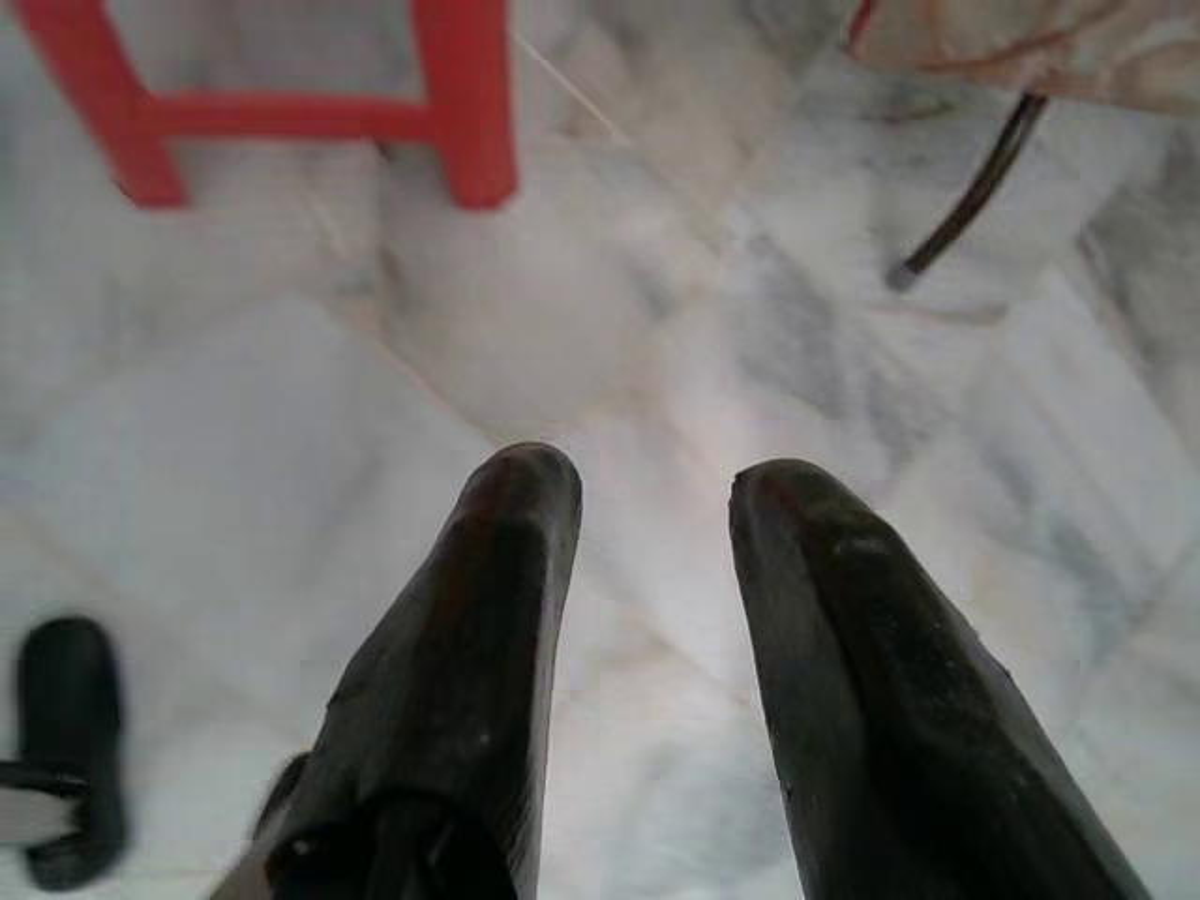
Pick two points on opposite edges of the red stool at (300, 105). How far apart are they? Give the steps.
Physical span: about 30.2 cm
Endpoints: (75, 105), (510, 105)
Span in pixels = 510 - 75 = 435 px
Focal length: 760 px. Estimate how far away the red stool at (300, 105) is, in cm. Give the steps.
Depth = focal length * physical span / span in pixels = 760 * 30.2 / 435 = 52.8 cm
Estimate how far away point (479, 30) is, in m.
0.485
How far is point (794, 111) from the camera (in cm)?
79.8
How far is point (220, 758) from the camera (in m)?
0.608
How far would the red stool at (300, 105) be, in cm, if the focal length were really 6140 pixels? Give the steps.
Depth = focal length * physical span / span in pixels = 6140 * 30.2 / 435 = 426.3 cm
